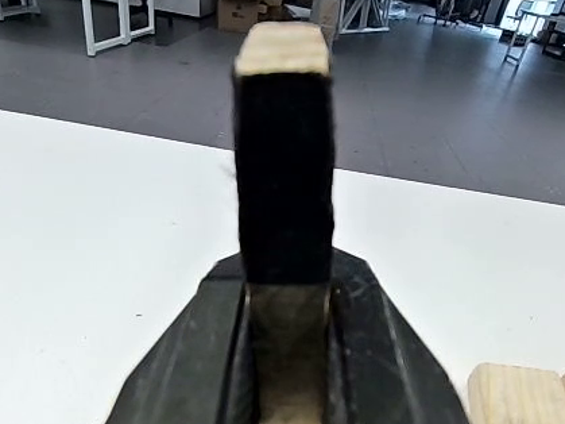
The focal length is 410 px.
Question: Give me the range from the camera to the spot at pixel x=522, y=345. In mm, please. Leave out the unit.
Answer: 219

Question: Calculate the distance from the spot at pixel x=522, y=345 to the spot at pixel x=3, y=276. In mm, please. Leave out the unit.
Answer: 289

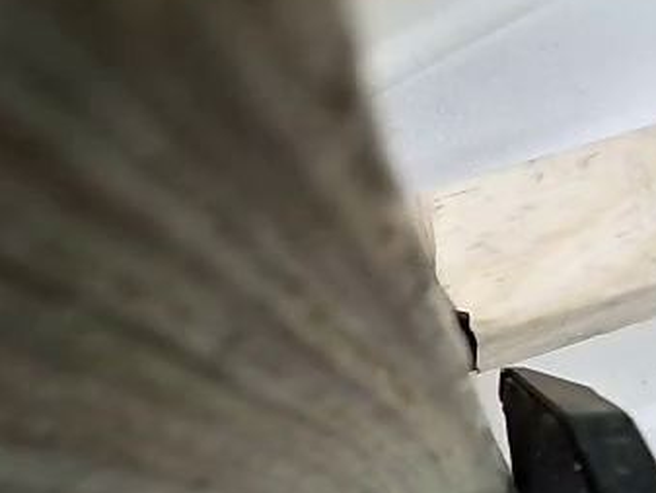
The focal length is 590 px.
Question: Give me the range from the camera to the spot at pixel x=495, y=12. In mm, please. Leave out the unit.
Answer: 210

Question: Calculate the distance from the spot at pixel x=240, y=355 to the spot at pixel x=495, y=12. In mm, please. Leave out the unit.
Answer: 190

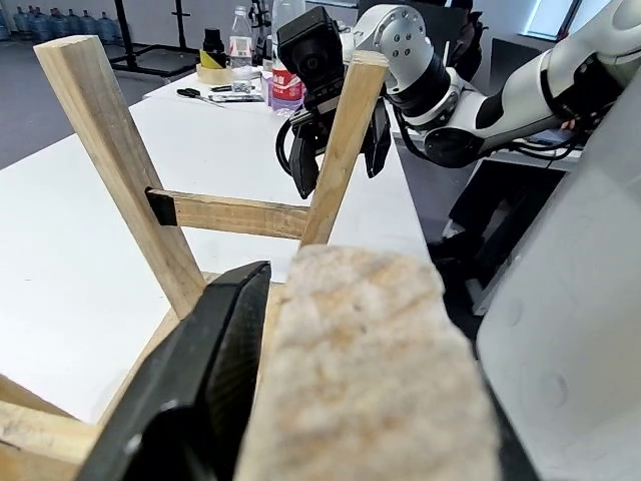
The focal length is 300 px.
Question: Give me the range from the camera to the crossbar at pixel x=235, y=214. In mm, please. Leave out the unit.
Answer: 201

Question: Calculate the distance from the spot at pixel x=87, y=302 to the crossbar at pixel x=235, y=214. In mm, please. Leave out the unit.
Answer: 225

